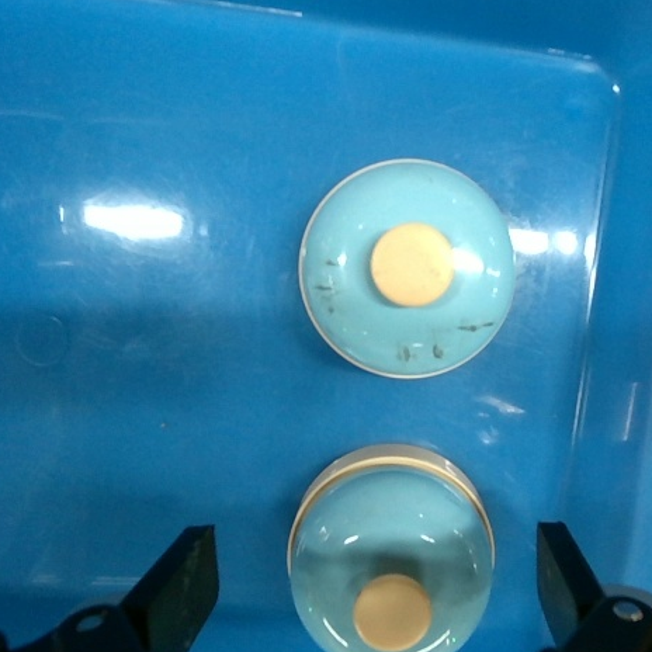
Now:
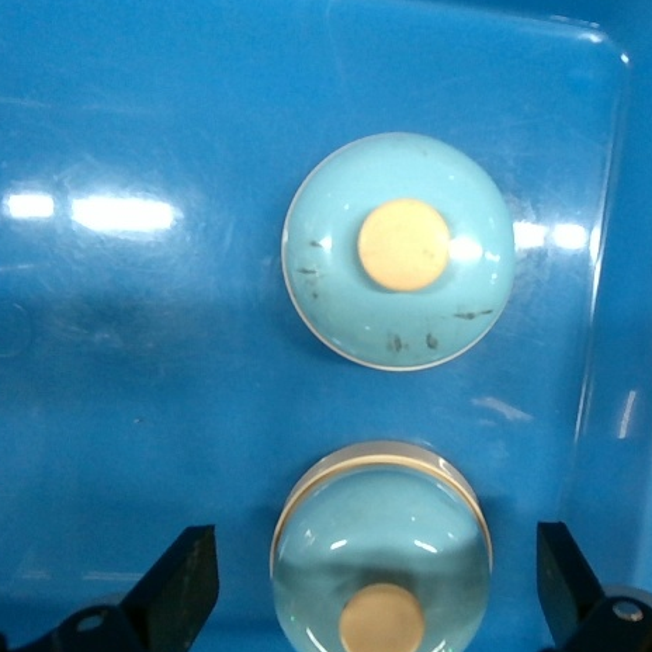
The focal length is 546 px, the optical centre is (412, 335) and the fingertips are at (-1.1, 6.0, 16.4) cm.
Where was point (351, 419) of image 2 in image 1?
[364, 423]
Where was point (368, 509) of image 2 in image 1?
[379, 507]
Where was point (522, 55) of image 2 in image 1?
[521, 85]
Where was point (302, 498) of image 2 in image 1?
[317, 497]
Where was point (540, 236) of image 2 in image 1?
[538, 252]
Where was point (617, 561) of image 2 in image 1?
[611, 558]
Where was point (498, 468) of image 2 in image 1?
[500, 469]
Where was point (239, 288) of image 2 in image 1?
[258, 302]
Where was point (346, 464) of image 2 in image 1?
[358, 465]
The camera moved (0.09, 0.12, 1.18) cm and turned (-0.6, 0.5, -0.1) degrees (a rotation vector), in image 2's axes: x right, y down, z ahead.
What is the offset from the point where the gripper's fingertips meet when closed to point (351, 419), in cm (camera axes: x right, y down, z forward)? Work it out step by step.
In image 1: (364, 423)
Lens distortion: small
Corrected for the turn = (364, 423) rotated by (0.6, -0.5, 0.1) degrees = (359, 417)
Disparity in x = 359 - 351 = 8 px, too small to triangulate
Estimated depth: about 16.5 cm
Right of the camera = (x - centre x) * depth / focal length = (351 - 412) * 16.5 / 546 = -1.8 cm
Down from the camera = (y - centre y) * depth / focal length = (419 - 335) * 16.5 / 546 = 2.5 cm
Offset = (right, down, depth) - fingertips = (-1.8, 2.5, 16.5) - (-1.1, 6.0, 16.4) = (-0.7, -3.5, 0.1) cm
Between the fingers? no
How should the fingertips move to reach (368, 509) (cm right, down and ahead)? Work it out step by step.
In image 1: (379, 507)
Lens distortion: small
Corrected for the turn = (379, 507) rotated by (0.6, -0.5, 0.1) degrees = (374, 501)
Disparity in y = 501 - 509 = -8 px, too small to triangulate
Estimated depth: about 13.9 cm
Right of the camera = (x - centre x) * depth / focal length = (368 - 412) * 13.9 / 546 = -1.1 cm
Down from the camera = (y - centre y) * depth / focal length = (509 - 335) * 13.9 / 546 = 4.4 cm
Offset = (right, down, depth) - fingertips = (-1.1, 4.4, 13.9) - (-1.1, 6.0, 16.4) = (0.0, -1.6, -2.5) cm
Between the fingers? no
